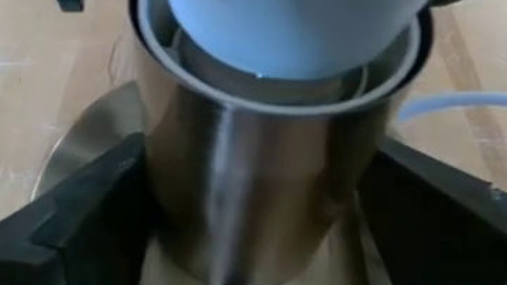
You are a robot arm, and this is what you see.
Q1. How far off is the tube at pixel (x=187, y=210) from whoever took this picture in cm?
A1. 9.0

Q2. Test item: indicate whether the tube at pixel (x=187, y=210) is located left or right of the gripper.
A2. left

